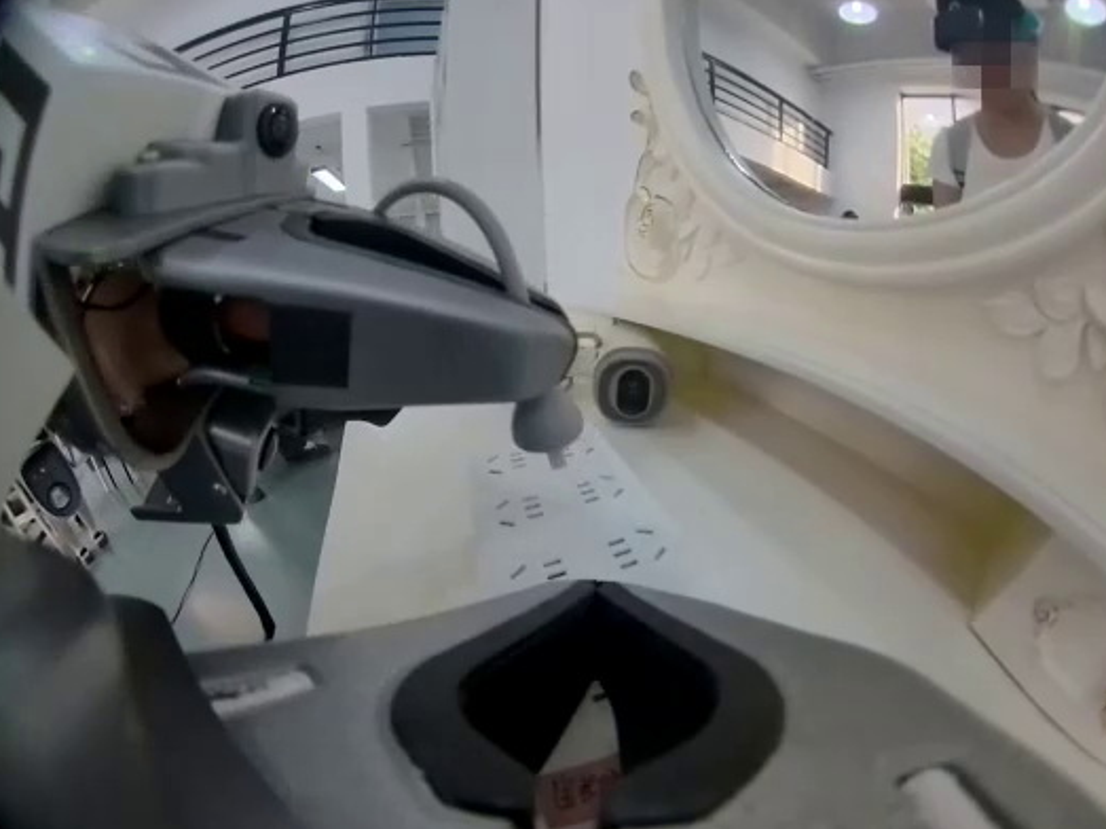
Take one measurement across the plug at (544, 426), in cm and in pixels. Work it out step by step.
Physical size ≈ 2.5 cm
Edges: (530, 450), (567, 389)
Size in pixels = √((567 − 530)² + (450 − 389)²) = 71 px
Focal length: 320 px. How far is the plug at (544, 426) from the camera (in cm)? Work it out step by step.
Depth = focal length × physical size ÷ size in pixels = 320 × 2.5 ÷ 71 = 11.3 cm
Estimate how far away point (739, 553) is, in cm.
15.8
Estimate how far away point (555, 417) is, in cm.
10.6
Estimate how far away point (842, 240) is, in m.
0.197
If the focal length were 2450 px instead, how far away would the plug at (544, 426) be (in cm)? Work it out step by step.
Depth = focal length × physical size ÷ size in pixels = 2450 × 2.5 ÷ 71 = 86.3 cm
